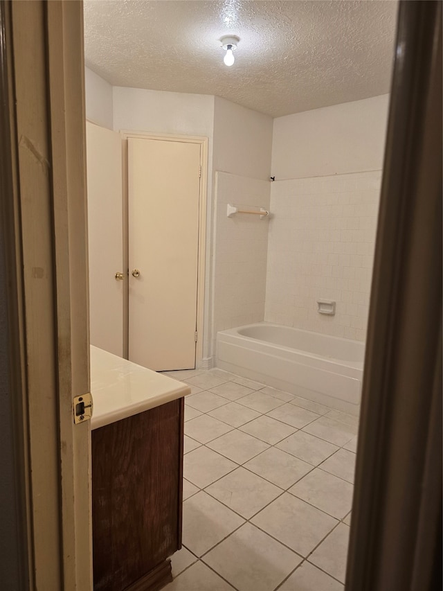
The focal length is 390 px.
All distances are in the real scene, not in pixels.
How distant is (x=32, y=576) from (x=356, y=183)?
3768 millimetres

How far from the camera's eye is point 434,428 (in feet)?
1.14

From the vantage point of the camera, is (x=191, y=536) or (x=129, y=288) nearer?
(x=191, y=536)

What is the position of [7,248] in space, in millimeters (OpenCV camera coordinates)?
(-416, -91, 761)

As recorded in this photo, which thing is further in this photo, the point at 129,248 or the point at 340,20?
the point at 129,248

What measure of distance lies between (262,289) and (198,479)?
270 centimetres

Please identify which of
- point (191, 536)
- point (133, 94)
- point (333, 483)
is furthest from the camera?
point (133, 94)

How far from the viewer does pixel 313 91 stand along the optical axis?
357 centimetres

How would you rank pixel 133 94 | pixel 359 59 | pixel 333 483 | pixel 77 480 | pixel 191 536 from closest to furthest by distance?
1. pixel 77 480
2. pixel 191 536
3. pixel 333 483
4. pixel 359 59
5. pixel 133 94

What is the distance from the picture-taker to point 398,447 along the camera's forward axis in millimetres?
369

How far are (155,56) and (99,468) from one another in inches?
116

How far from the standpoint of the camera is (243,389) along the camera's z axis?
3553mm

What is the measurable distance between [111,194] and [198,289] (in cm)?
123

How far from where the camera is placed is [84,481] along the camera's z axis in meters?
0.94

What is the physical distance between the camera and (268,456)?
2432 millimetres

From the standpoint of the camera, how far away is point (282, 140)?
433 cm

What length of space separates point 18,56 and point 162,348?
338 cm

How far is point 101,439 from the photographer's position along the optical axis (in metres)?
1.18

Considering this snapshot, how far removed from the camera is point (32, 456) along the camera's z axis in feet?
2.65

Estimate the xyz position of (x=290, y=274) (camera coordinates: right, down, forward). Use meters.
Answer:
(0.77, -0.23, 4.39)

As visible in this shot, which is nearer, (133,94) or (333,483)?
(333,483)

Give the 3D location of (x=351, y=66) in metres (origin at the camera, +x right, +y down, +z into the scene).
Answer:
(1.01, -1.77, 3.04)

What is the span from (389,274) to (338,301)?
3773 mm
